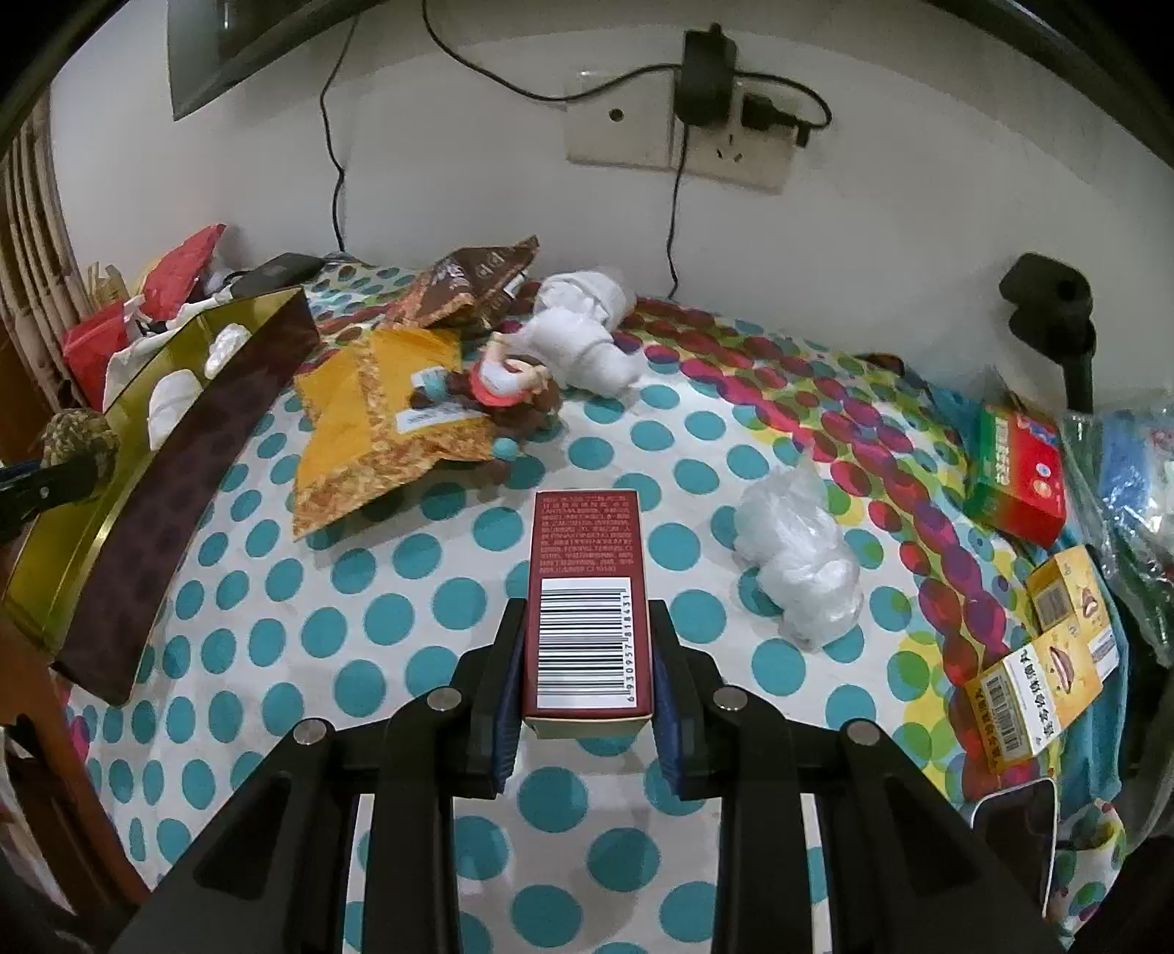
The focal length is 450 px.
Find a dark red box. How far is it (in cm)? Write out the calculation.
Location: (587, 588)
Endpoints: (525, 610), (647, 607)
Size in pixels = sqrt((647 - 525)^2 + (610 - 607)^2) = 122 px
Real size ≈ 2.8 cm
Distance from the camera = focal length * real size / size in pixels = 450 * 2.8 / 122 = 10.3 cm
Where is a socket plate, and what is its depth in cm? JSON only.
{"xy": [624, 139], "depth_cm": 26.3}
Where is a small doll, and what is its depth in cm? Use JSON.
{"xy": [514, 390], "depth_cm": 19.2}
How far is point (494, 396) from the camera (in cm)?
19.5
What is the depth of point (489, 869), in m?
0.114
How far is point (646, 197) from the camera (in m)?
0.299
